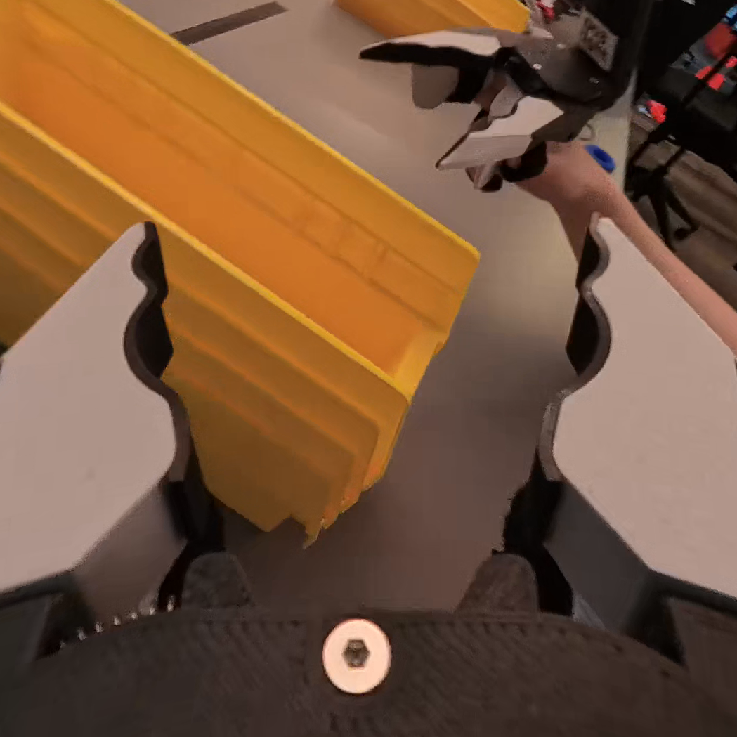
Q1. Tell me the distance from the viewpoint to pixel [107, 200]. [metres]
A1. 0.203

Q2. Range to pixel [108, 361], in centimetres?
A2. 8.9

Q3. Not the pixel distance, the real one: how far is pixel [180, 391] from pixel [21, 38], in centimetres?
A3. 21.5

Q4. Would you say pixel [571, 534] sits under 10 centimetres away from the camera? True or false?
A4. True.

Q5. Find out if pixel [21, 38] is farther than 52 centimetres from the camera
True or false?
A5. False.

